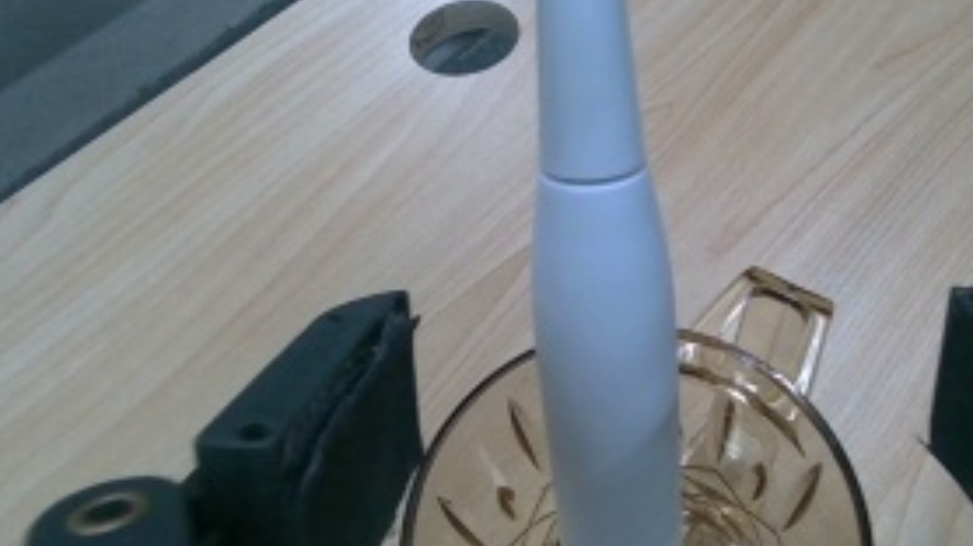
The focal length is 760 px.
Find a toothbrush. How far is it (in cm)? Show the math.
Position in the image: (600, 260)
Edges: (533, 297), (669, 290)
Size in pixels = √((669 - 533)² + (297 - 290)²) = 136 px
True size ≈ 2.1 cm
Distance from the camera = focal length × true size / size in pixels = 760 × 2.1 / 136 = 11.7 cm
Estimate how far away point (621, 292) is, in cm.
11.1
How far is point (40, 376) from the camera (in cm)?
26.2
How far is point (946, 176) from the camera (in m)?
0.279
